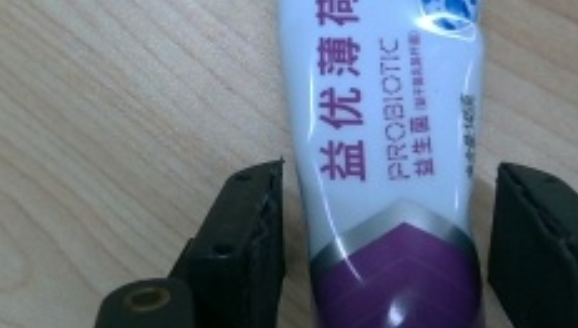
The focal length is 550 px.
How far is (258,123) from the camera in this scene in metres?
0.12

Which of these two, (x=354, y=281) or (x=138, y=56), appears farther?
(x=138, y=56)

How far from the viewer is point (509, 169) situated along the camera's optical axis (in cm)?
8.8

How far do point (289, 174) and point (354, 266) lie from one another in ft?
0.11

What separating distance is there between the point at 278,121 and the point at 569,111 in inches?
2.48

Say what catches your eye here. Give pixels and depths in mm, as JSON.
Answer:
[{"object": "tube", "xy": [391, 158], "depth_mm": 96}]

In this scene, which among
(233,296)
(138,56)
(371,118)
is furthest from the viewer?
(138,56)

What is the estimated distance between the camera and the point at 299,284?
10.8cm

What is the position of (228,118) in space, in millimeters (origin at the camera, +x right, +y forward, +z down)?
(-13, 120, -10)

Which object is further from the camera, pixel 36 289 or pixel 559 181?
pixel 36 289

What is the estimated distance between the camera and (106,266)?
11.8 centimetres

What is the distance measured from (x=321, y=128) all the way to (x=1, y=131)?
0.07m

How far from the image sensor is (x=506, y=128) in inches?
4.47

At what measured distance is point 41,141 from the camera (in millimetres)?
123

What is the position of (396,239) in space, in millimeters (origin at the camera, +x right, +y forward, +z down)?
(18, 91, 13)

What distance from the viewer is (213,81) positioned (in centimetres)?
12.1

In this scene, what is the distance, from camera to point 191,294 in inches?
2.72
